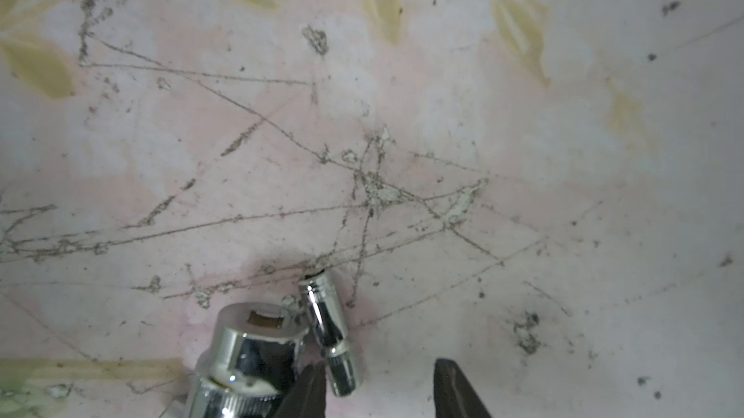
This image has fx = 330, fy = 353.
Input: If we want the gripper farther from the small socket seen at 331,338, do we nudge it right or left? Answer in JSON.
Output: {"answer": "right"}
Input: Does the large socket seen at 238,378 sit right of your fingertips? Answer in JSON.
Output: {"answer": false}
